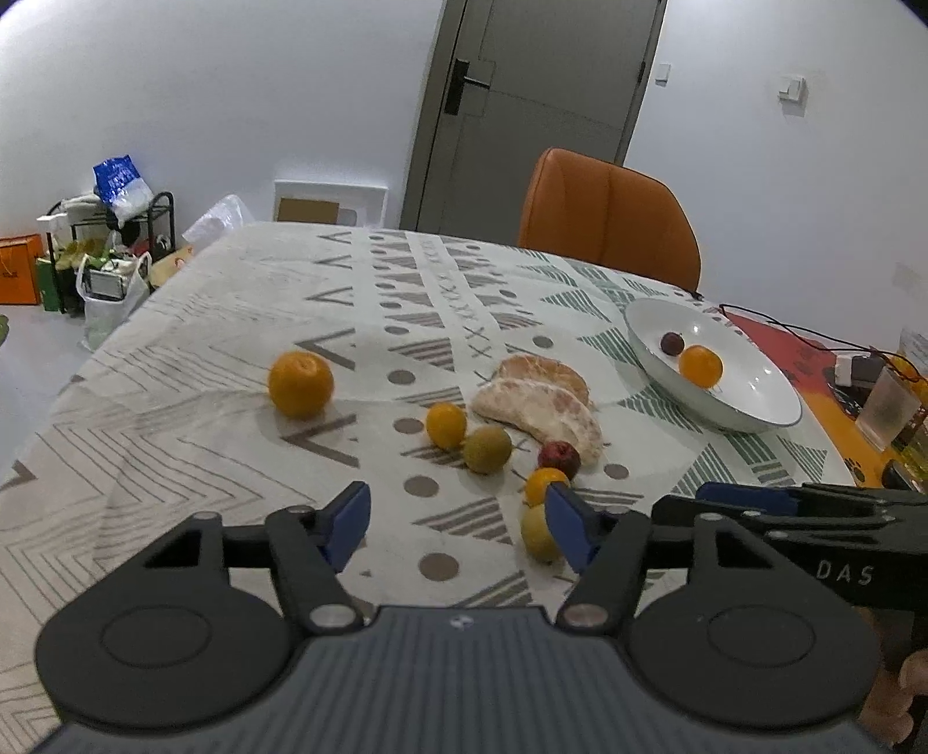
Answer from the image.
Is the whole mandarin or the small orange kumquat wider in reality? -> The whole mandarin
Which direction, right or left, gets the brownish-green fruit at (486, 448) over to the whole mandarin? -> Left
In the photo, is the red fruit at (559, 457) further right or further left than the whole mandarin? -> Right
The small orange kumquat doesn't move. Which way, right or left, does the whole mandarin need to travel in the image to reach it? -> Right
